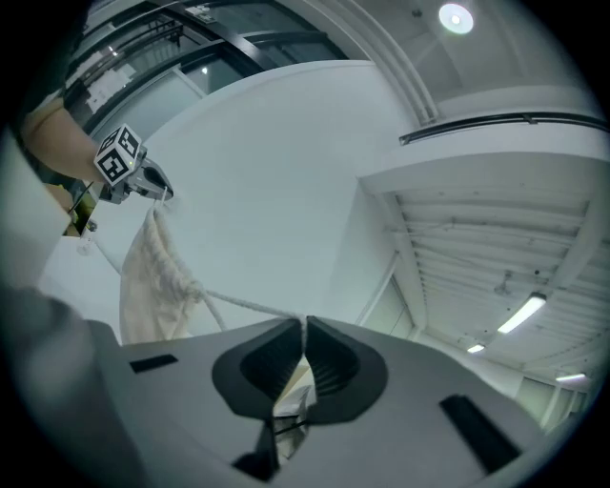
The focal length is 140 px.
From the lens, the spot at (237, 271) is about 781mm away.
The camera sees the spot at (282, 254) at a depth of 918mm.
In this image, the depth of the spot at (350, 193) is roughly 1163mm.
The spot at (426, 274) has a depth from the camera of 1945mm.
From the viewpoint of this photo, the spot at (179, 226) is 599mm away.
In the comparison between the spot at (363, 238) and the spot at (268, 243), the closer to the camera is the spot at (268, 243).
